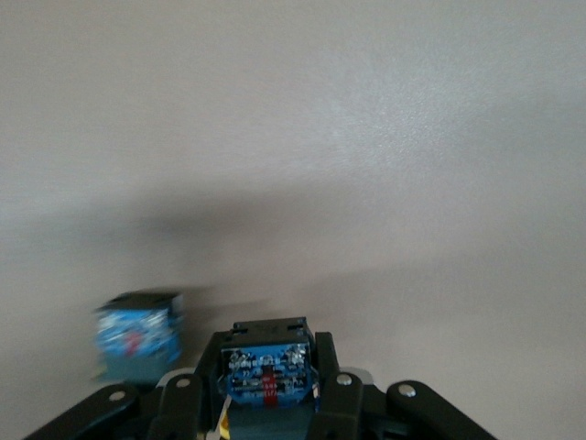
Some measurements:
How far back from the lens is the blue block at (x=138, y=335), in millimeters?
Seen from the camera, the blue block at (x=138, y=335) lies at a depth of 180 mm.
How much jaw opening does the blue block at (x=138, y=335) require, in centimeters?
From the image, the width of the blue block at (x=138, y=335) is estimated at 4.2 cm.
